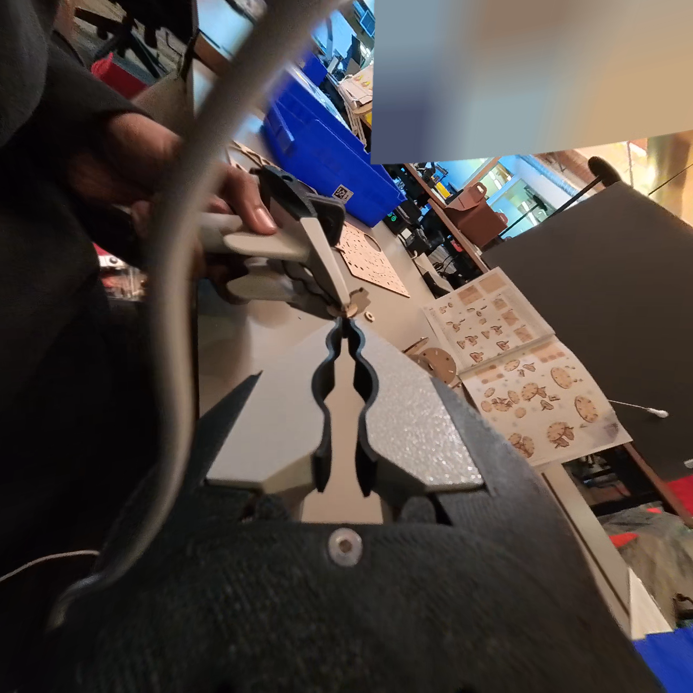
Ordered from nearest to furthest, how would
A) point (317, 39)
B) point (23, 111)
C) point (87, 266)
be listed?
point (23, 111) → point (87, 266) → point (317, 39)

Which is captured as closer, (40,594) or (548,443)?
(40,594)

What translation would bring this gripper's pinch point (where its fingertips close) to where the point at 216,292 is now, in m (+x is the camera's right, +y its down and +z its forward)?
(-0.111, -0.031, 0.095)

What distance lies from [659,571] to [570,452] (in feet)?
14.770

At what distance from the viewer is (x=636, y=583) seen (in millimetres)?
508

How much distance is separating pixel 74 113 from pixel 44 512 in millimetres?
210

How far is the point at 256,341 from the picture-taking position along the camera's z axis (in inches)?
9.74

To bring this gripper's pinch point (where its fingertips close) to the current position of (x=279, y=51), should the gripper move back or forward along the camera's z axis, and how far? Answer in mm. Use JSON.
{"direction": "back", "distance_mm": 115}

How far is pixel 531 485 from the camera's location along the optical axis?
0.209 feet

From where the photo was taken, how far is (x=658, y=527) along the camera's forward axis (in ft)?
5.714

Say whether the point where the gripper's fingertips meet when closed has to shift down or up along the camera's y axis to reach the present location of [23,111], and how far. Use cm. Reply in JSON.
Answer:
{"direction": "up", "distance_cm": 8.3}

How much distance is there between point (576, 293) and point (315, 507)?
0.577m

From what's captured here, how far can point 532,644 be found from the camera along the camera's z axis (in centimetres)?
4.0

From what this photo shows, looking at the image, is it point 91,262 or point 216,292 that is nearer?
point 91,262

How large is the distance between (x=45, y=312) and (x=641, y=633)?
0.745 m

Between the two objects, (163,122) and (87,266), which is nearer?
(87,266)

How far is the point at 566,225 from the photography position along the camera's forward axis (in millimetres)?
570

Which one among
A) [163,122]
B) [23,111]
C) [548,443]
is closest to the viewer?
[23,111]

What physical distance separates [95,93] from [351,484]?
299mm

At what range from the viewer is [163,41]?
2319 mm

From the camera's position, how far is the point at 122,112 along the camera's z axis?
172mm

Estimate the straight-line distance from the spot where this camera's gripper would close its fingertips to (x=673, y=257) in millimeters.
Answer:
649

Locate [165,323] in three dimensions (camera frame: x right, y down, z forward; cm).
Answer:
(-2.9, -0.4, 4.6)

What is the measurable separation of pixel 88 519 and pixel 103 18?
111.56 inches

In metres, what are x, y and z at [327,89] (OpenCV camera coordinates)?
(-0.190, -2.631, 2.979)

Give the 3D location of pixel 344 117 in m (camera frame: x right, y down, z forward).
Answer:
(-0.014, -1.568, 1.987)

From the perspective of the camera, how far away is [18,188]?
0.494 ft
